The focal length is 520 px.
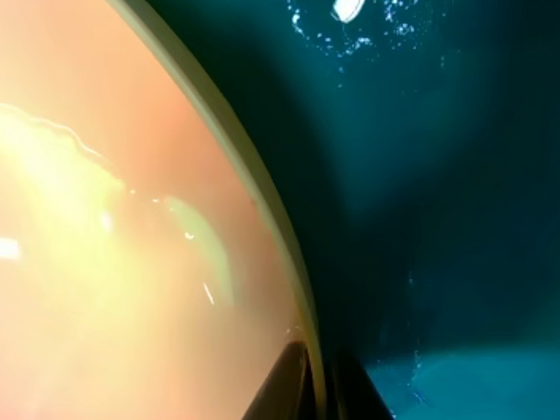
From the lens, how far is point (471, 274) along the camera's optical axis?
0.280ft

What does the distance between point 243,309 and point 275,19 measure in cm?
5.2

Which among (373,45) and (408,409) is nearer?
(373,45)

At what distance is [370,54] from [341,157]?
1.7cm

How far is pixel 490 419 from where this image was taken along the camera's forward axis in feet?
0.319

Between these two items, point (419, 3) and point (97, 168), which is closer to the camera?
point (419, 3)

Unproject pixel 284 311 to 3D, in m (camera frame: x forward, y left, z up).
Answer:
(0.095, -0.001, -0.018)

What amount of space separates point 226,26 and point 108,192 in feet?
0.129

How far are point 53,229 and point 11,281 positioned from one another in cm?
2.0

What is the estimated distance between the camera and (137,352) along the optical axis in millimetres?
112

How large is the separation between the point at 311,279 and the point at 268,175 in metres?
0.021

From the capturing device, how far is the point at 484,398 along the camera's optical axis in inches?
3.76

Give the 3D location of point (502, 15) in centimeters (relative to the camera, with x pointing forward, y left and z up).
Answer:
(6.7, -3.0, 2.7)

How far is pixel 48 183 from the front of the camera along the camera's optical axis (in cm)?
10.2

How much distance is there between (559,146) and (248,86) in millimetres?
48

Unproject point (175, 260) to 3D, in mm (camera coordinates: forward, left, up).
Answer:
(99, 19, -9)

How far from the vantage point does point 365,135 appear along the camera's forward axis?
80 mm

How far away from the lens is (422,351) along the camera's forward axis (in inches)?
3.75

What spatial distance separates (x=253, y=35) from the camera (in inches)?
3.09

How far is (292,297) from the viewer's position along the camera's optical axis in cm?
9.3
